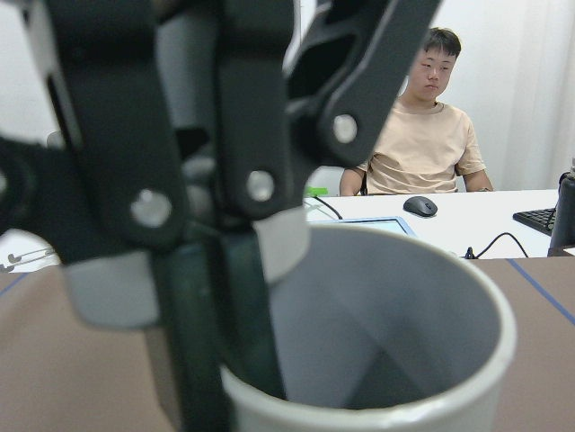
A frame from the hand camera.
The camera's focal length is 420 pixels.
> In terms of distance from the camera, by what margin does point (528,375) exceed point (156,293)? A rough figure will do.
about 36 centimetres
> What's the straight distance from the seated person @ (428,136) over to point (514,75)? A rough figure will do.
about 111 centimetres
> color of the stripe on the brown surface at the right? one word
Blue
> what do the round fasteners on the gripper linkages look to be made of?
They look like shiny silver metal.
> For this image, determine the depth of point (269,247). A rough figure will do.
about 8 centimetres
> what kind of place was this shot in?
An indoor workspace with a white desk behind a brown work surface.
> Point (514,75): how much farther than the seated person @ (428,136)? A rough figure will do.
about 68 centimetres
